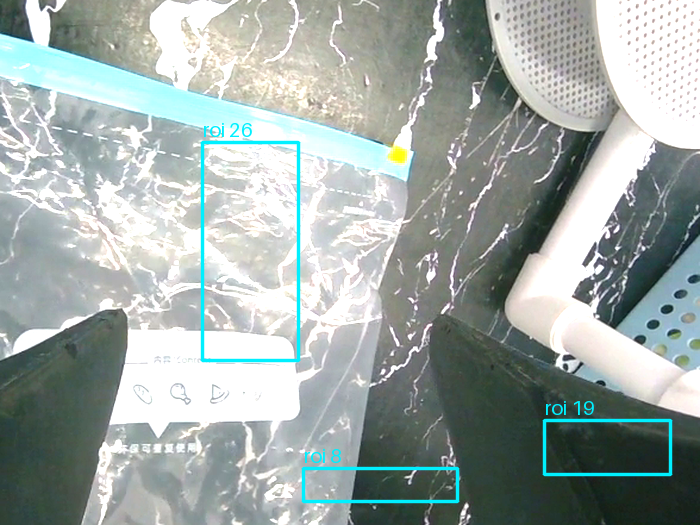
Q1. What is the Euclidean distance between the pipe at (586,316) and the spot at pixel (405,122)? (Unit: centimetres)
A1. 15.7 centimeters

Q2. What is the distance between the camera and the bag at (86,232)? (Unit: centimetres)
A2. 22.3 centimeters

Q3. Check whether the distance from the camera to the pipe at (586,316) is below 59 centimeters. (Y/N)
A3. Y

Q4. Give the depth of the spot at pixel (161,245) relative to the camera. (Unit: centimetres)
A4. 24.2 centimeters

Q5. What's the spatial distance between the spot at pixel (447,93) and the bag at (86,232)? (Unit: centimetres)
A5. 19.9 centimeters

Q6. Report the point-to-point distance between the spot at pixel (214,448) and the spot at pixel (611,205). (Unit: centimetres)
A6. 28.1 centimeters

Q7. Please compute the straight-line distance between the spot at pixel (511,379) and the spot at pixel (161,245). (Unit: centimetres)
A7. 18.8 centimeters

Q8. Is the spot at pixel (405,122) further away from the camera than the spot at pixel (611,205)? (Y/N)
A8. N

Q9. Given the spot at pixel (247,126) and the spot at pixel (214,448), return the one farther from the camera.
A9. The spot at pixel (214,448)

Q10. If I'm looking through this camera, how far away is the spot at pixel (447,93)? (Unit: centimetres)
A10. 28.5 centimeters

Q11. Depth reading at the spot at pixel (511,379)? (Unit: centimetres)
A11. 10.1 centimeters

